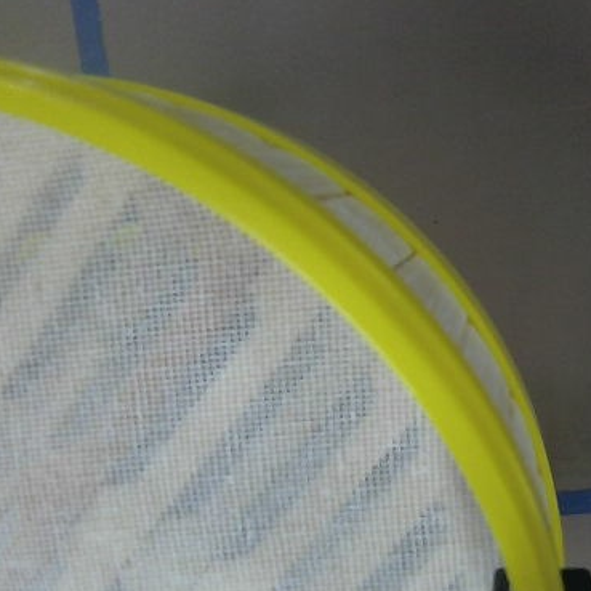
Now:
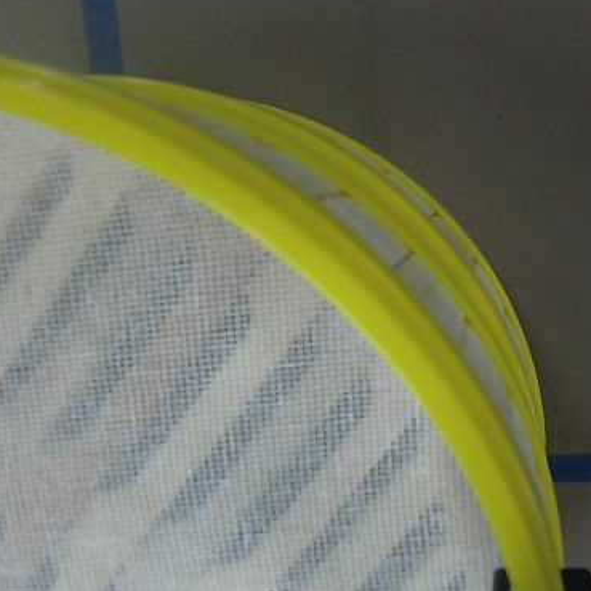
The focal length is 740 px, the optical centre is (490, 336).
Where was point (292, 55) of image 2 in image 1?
hidden
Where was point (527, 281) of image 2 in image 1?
hidden
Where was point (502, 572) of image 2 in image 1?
moved
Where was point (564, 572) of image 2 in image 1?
on the gripper
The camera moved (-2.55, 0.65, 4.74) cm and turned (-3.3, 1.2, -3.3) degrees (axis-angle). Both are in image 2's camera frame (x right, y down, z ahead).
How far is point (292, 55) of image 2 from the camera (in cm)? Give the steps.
Match in image 1: hidden, so can't triangulate
Depth: about 21.8 cm
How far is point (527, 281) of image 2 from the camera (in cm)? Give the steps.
Match in image 1: hidden, so can't triangulate
Depth: about 23.2 cm
